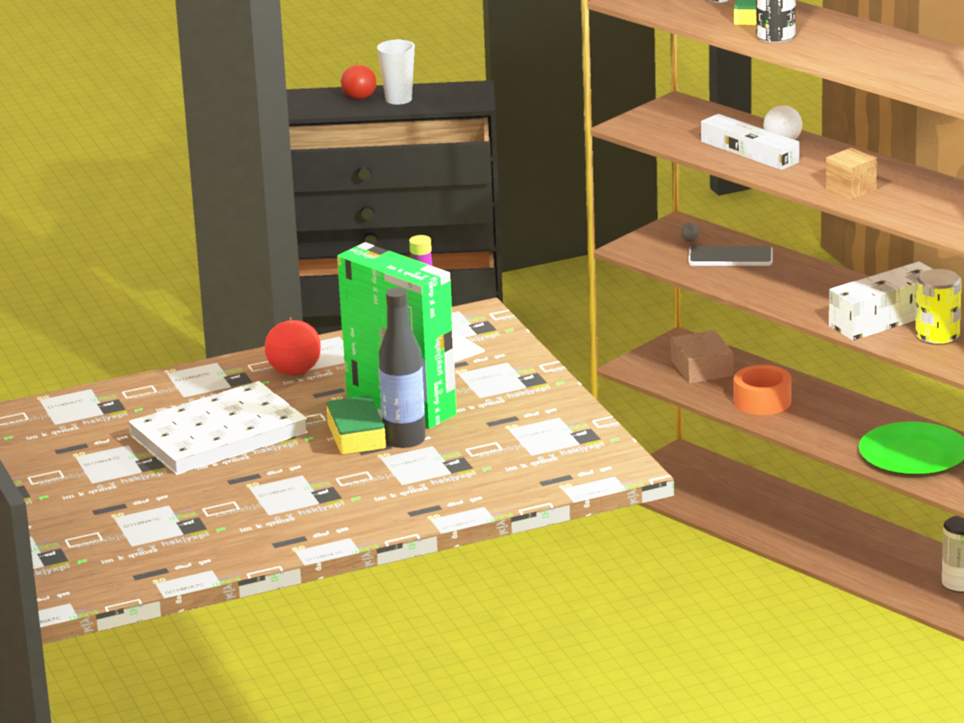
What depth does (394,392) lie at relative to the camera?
459.8 centimetres

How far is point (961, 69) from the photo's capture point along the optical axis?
5333 mm

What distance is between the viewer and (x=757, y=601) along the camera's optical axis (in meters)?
5.724

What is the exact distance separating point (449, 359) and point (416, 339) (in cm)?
6.9

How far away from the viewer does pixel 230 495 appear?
4.533m

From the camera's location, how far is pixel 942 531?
19.411ft

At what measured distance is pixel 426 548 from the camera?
4.419 meters

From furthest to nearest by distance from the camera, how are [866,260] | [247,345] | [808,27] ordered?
1. [866,260]
2. [247,345]
3. [808,27]

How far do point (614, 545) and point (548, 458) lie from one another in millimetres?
1349

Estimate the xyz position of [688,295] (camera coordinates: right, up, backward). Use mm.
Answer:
(431, 139, -6837)

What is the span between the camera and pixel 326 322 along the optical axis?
21.814ft

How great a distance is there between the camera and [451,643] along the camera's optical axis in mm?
5640

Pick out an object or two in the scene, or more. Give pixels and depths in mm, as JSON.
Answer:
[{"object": "sponge", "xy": [356, 424], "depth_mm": 4625}, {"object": "box", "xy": [370, 324], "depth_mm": 4689}]

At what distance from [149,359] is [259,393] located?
194.5cm

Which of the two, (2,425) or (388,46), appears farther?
(388,46)

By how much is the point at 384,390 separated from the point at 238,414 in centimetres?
23.3

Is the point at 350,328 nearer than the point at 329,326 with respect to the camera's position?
Yes

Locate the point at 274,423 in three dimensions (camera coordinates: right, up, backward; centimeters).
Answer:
(-29.7, -8.9, -466.8)
